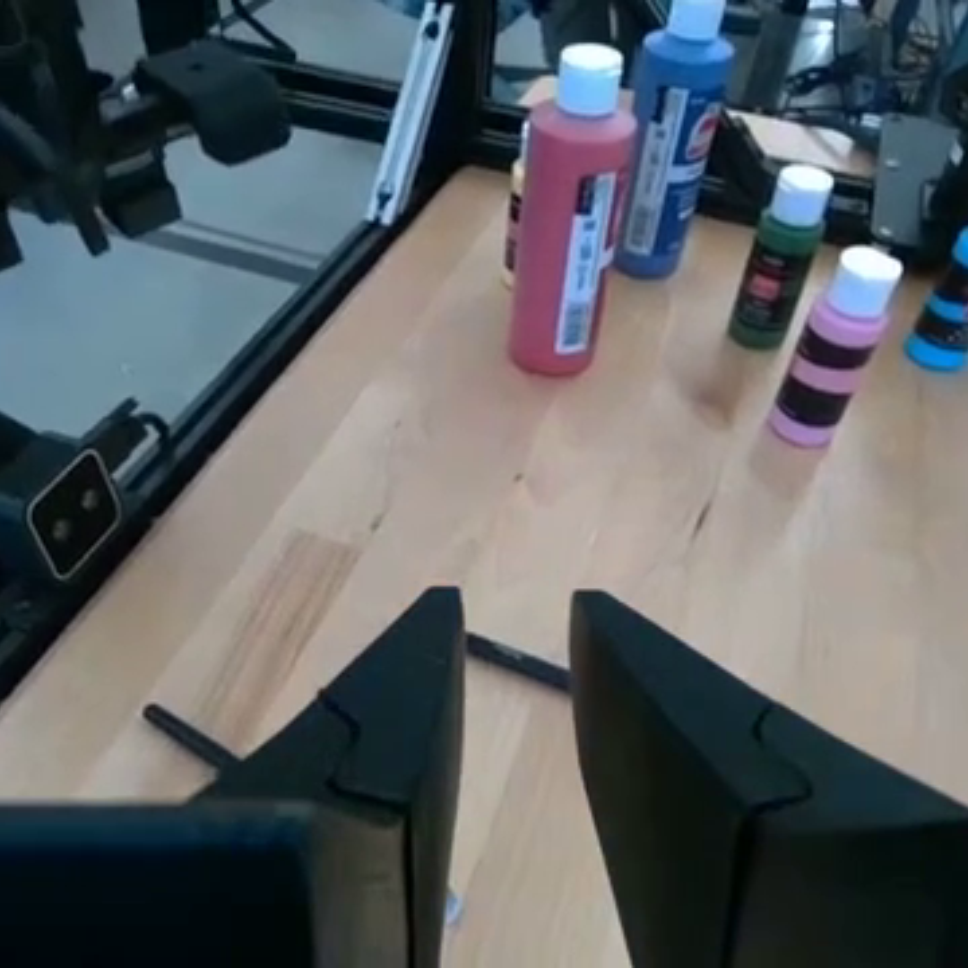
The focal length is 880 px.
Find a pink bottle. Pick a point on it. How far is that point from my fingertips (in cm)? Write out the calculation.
Where the fingertips would meet: at (527, 626), depth: about 10.9 cm
Pink bottle: at (582, 122), depth: about 39.1 cm
Ahead = object depth - fingertip depth = 39.1 - 10.9 = 28.2 cm
Right of the fingertips: about 5.2 cm
Down from the fingertips: about -17.7 cm
Distance = sqrt(ahead^2 + right^2 + down^2) = sqrt(28.2^2 + 5.2^2 + (-17.7)^2) = 33.7 cm
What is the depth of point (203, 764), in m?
0.319
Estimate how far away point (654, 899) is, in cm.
7.8
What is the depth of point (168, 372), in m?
1.773
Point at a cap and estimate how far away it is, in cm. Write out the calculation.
Pixel: (867, 272)
Edges: (850, 313), (876, 251)
Apparent size = sqrt((876 - 850)^2 + (313 - 251)^2) = 67 px
Real size: about 3.0 cm
Depth = focal length * real size / apparent size = 880 * 3.0 / 67 = 39.4 cm
